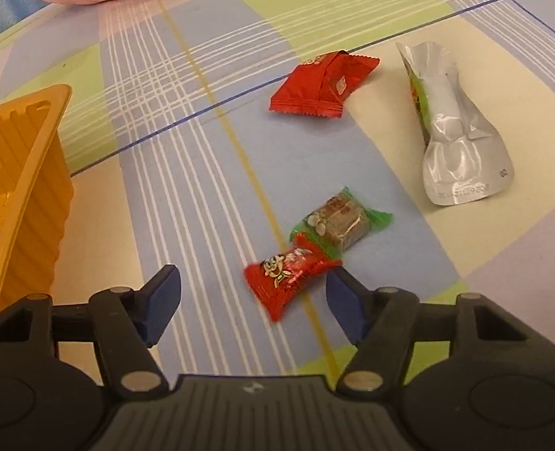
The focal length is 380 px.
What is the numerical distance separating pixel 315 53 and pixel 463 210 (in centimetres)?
15.7

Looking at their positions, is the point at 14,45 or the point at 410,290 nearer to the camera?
the point at 410,290

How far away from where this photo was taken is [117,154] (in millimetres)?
243

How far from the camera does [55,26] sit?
389 mm

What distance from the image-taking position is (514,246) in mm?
166

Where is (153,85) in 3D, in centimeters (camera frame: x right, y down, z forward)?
(-9.8, -10.9, 27.2)

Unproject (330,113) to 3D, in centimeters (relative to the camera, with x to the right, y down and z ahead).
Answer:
(3.1, -6.4, 21.1)

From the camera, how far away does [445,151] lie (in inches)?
7.28

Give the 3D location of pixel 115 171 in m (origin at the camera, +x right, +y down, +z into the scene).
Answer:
(-0.109, -0.035, 0.237)

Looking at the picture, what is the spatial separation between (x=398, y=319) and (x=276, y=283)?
90mm

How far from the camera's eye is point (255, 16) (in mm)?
295

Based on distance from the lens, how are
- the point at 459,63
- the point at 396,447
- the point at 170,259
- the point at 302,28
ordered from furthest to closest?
1. the point at 302,28
2. the point at 459,63
3. the point at 170,259
4. the point at 396,447

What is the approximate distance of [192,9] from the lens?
1.065ft

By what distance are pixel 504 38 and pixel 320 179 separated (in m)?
0.202

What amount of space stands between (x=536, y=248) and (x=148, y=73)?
11.95 inches

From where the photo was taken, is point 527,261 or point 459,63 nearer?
point 527,261

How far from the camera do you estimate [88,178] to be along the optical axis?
23.8 cm

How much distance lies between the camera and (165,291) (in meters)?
0.122

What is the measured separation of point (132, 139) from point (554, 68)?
32.4 centimetres

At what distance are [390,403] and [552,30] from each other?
1.123ft

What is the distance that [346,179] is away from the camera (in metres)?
0.203

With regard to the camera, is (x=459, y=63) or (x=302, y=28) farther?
(x=302, y=28)

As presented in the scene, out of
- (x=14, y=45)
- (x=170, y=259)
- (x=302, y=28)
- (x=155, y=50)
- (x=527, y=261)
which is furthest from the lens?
(x=14, y=45)
